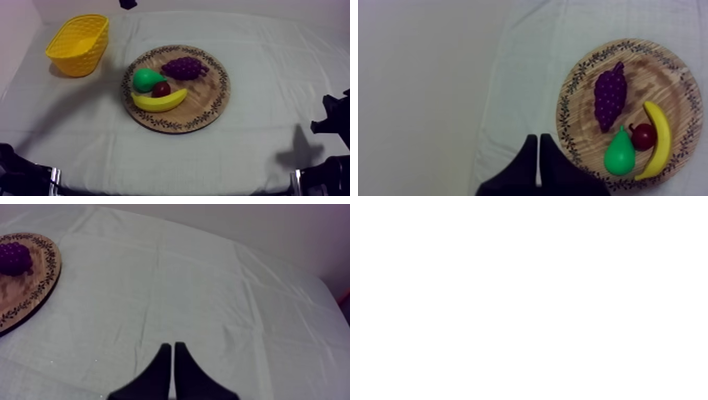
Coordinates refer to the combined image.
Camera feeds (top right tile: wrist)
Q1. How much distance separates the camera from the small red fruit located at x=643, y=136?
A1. The depth is 327 millimetres.

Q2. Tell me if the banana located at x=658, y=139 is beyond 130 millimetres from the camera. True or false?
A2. true

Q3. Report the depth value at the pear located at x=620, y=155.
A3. Maybe 333 millimetres.

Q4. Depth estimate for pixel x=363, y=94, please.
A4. Around 333 millimetres.

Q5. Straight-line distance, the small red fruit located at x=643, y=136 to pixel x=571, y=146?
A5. Somewhere around 166 millimetres.

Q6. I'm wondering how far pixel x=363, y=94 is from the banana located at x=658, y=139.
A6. My estimate is 625 millimetres.

